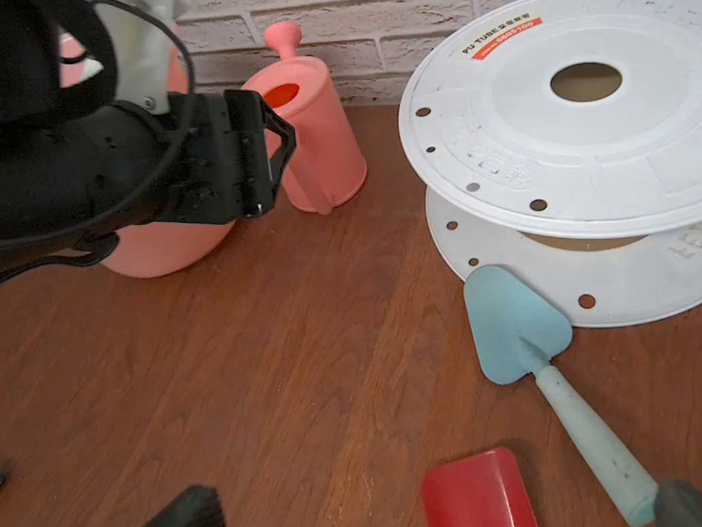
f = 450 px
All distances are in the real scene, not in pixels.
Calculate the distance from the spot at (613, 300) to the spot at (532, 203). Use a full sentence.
Between the spot at (613, 300) and the spot at (532, 203), the distance is 11.2 centimetres.
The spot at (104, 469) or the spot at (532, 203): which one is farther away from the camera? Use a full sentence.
In terms of distance to the camera, between the spot at (104, 469) and the spot at (532, 203) the larger belongs to the spot at (104, 469).
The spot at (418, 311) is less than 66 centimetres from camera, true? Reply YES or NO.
YES
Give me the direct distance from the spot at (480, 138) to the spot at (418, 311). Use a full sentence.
The distance of the spot at (480, 138) from the spot at (418, 311) is about 14.4 centimetres.
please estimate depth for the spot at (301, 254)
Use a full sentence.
In this image, the depth of the spot at (301, 254) is roughly 48.4 centimetres.
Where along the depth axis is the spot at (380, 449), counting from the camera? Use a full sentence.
Along the camera's viewing axis, the spot at (380, 449) is 33.5 centimetres out.
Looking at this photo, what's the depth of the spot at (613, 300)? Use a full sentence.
In this image, the depth of the spot at (613, 300) is roughly 31.9 centimetres.
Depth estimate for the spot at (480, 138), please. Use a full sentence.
The distance between the lens and the spot at (480, 138) is 33.1 centimetres.
